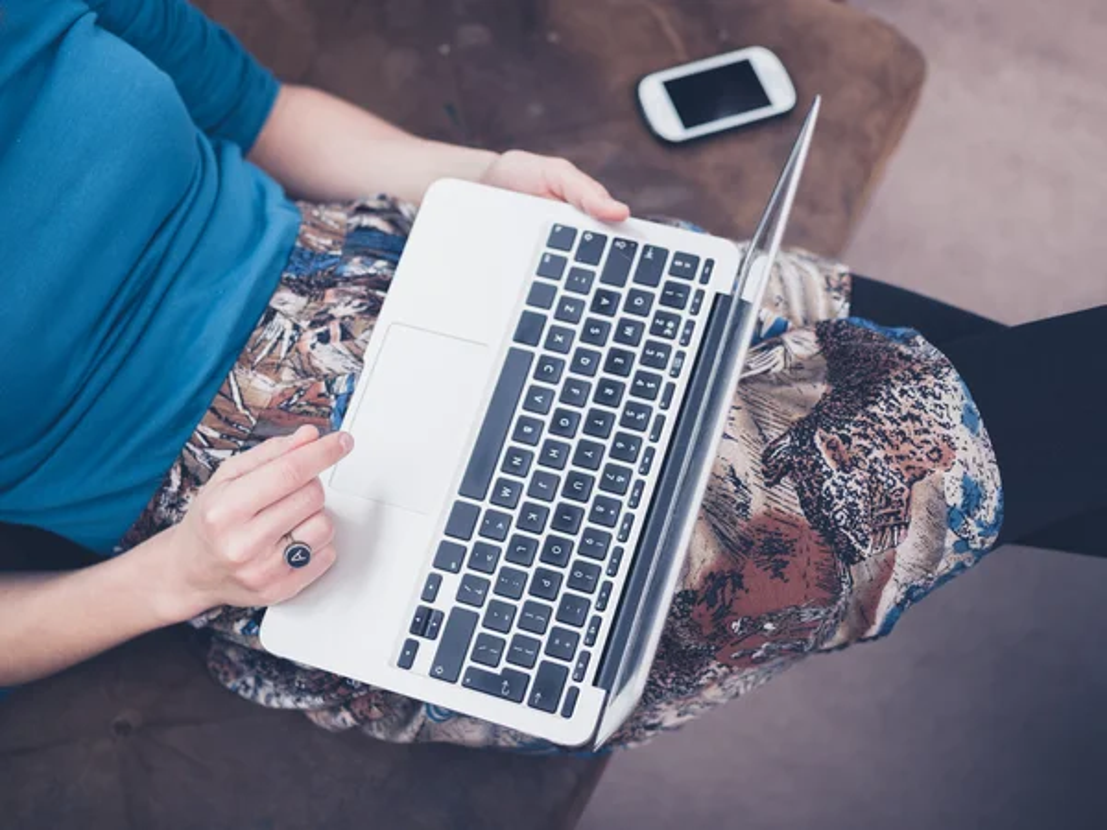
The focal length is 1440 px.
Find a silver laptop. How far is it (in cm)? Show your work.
Location: (532, 454)
Endpoints: (427, 698), (814, 106)
Span in the image = sqrt((814 - 427)^2 + (698 - 106)^2) = 707 px
Actual span: about 40.7 cm
Distance = focal length * actual span / span in the image = 1440 * 40.7 / 707 = 82.9 cm
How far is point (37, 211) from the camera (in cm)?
83.0
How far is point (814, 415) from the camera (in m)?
0.862
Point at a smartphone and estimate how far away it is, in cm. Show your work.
Location: (716, 94)
Endpoints: (642, 109), (790, 78)
Span in the image = sqrt((790 - 642)^2 + (109 - 78)^2) = 151 px
Actual span: about 11.3 cm
Distance = focal length * actual span / span in the image = 1440 * 11.3 / 151 = 107.8 cm
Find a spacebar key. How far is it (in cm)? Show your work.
Location: (495, 425)
Endpoints: (471, 497), (521, 349)
Span in the image = sqrt((521 - 471)^2 + (497 - 349)^2) = 156 px
Actual span: about 9.0 cm
Distance = focal length * actual span / span in the image = 1440 * 9.0 / 156 = 83.1 cm
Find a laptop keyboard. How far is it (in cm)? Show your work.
Location: (559, 473)
Endpoints: (486, 690), (637, 244)
Span in the image = sqrt((637 - 486)^2 + (690 - 244)^2) = 471 px
Actual span: about 27.0 cm
Distance = focal length * actual span / span in the image = 1440 * 27.0 / 471 = 82.5 cm
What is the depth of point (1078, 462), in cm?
86.4
